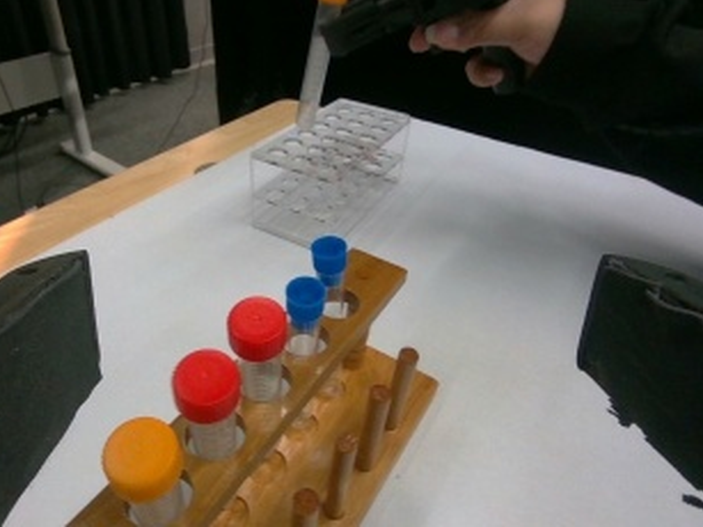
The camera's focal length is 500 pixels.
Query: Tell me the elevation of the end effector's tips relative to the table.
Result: about 17.9 centimeters
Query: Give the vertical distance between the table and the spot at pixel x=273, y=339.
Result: about 13.0 centimeters
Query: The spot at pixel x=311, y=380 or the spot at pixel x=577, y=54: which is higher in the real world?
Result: the spot at pixel x=577, y=54
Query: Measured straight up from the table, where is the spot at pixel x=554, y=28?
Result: about 17.9 centimeters
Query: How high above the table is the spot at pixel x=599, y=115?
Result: about 12.5 centimeters
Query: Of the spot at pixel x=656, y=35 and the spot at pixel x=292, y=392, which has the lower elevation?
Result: the spot at pixel x=292, y=392
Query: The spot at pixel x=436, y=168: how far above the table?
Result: about 0.0 centimeters
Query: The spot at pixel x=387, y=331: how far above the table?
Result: about 0.0 centimeters
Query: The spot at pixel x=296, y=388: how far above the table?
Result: about 8.5 centimeters
